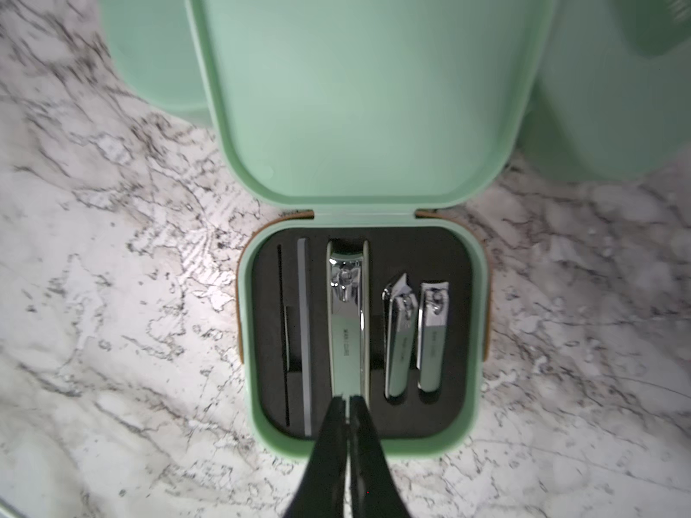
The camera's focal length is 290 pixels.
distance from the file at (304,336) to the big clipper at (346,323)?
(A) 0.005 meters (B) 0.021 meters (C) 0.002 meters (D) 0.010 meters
B
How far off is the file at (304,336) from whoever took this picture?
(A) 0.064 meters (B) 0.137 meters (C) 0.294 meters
B
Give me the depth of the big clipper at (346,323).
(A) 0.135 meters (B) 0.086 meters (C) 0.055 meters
A
